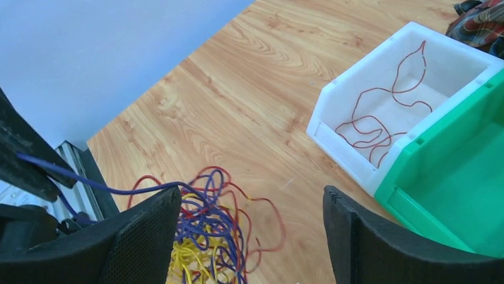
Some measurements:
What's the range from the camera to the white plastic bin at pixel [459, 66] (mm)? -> 336 mm
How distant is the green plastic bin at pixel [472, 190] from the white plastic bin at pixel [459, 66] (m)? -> 0.137 m
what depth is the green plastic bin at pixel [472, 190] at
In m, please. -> 0.317 m
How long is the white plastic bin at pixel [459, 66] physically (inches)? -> 7.3 in
